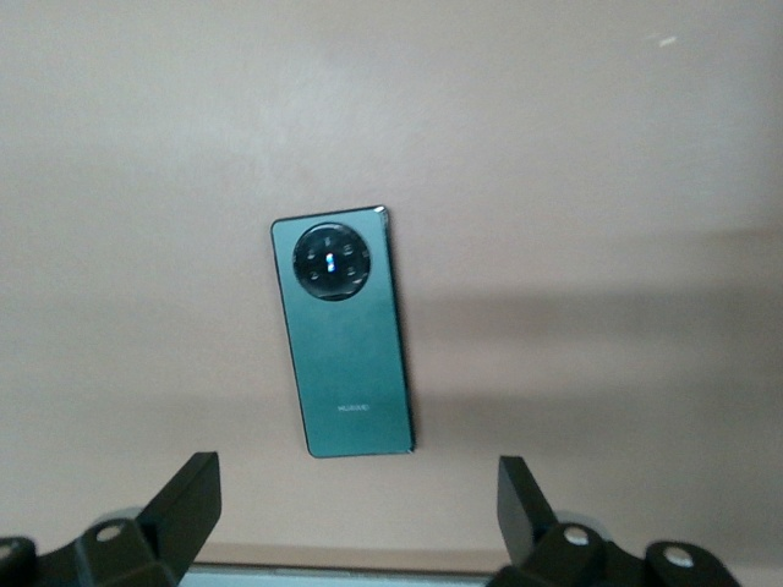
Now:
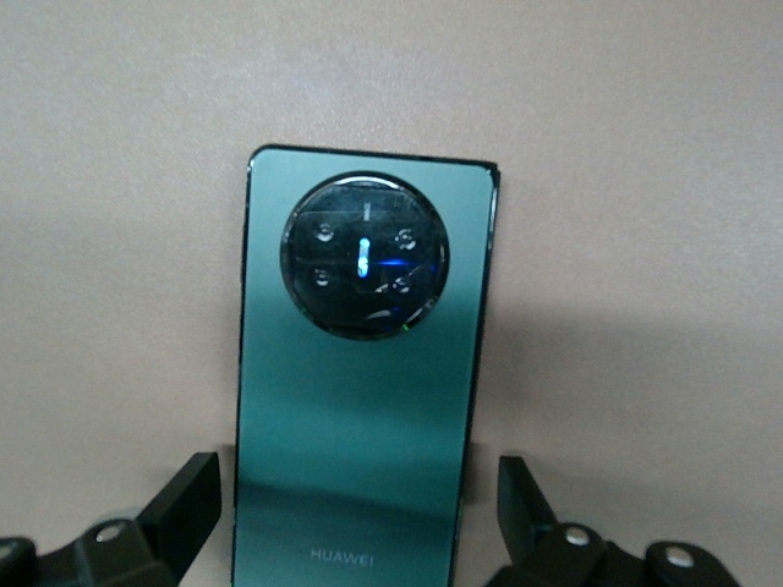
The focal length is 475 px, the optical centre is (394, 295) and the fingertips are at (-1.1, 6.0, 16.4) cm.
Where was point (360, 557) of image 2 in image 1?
[362, 406]
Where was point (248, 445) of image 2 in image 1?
[298, 362]
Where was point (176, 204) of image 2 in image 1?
[240, 255]
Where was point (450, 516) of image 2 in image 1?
[402, 392]
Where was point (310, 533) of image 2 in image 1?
[335, 399]
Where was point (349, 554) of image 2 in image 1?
[356, 405]
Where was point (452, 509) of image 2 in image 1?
[401, 387]
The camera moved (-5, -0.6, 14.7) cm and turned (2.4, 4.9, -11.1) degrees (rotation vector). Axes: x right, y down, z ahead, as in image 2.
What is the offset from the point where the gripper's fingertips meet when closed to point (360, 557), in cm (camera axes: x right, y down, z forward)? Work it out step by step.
Match in image 1: (362, 406)
Lens distortion: small
With the camera's turn undone = (362, 406) rotated by (-2.4, -4.9, 11.1) degrees = (297, 416)
Parallax in y = 416 − 557 = -141 px
Pixels from centre = 416 − 295 = 121 px
Depth = (focal length × move down − pixels from centre × move ahead) / parallax = (475 × (-0.6) − 121 × 14.7) / (-141) = (-285 − 1778.7) / (-141) = -2063.7 / (-141) = 14.6 cm
Right of the camera = (x − centre x) × depth / focal length = (360 − 394) × 14.6 / 475 = -1.0 cm
Down from the camera = (y − centre y) × depth / focal length = (557 − 295) × 14.6 / 475 = 8.1 cm
Offset = (right, down, depth) − fingertips = (-1.0, 8.1, 14.6) − (-1.1, 6.0, 16.4) = (0.1, 2.1, -1.8) cm
Is that point where the fingertips would close? no
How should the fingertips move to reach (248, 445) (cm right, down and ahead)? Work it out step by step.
Match in image 1: (298, 362)
Lens distortion: small
With the camera's turn undone = (298, 362) rotated by (-2.4, -4.9, 11.1) degrees = (241, 360)
Parallax in y = 360 − 445 = -85 px
Pixels from centre = 360 − 295 = 65 px
Depth = (focal length × move down − pixels from centre × move ahead) / parallax = (475 × (-0.6) − 65 × 14.7) / (-85) = (-285 − 955.5) / (-85) = -1240.5 / (-85) = 14.6 cm
Right of the camera = (x − centre x) × depth / focal length = (248 − 394) × 14.6 / 475 = -4.5 cm
Down from the camera = (y − centre y) × depth / focal length = (445 − 295) × 14.6 / 475 = 4.6 cm
Offset = (right, down, depth) − fingertips = (-4.5, 4.6, 14.6) − (-1.1, 6.0, 16.4) = (-3.4, -1.4, -1.8) cm
Is that point where the fingertips would close? maybe
